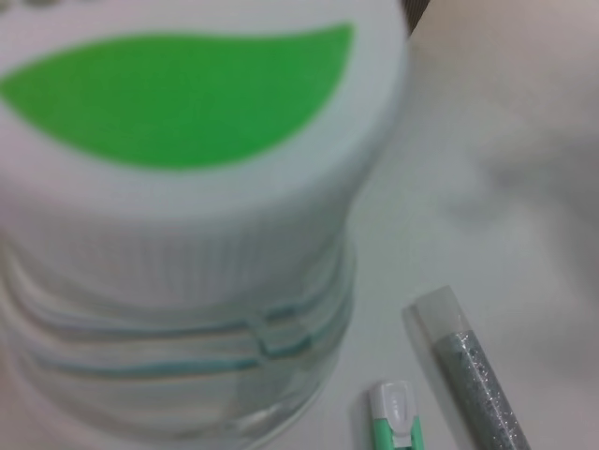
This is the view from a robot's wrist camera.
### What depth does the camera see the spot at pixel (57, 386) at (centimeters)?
I'd estimate 18.9 cm.

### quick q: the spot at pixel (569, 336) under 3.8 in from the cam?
No

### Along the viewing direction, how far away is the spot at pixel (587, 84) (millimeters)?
I'd say 275 mm.

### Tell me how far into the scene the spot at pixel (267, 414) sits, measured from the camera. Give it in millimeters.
Depth: 197 mm.

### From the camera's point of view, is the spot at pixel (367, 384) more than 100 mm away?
Yes

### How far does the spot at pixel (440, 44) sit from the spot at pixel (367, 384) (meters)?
Somewhere around 0.161 m.

